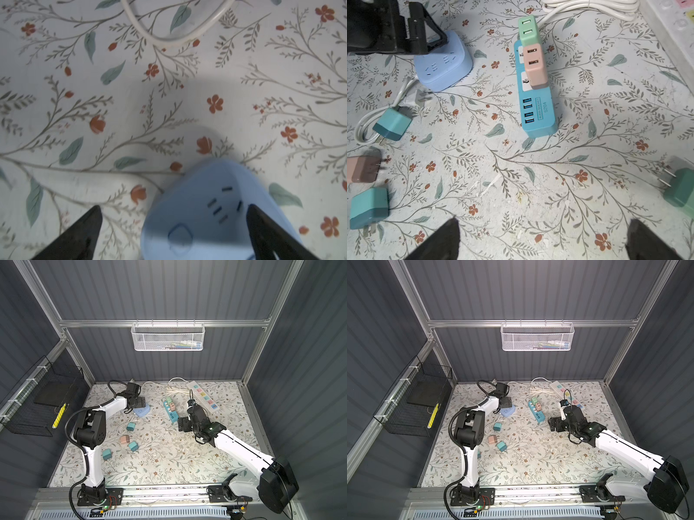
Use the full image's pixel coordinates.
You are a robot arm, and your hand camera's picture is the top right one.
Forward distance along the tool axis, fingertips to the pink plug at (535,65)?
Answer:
17.6 cm ahead.
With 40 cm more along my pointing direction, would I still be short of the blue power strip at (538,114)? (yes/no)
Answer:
No.
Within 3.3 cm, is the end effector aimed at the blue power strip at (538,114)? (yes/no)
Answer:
Yes.
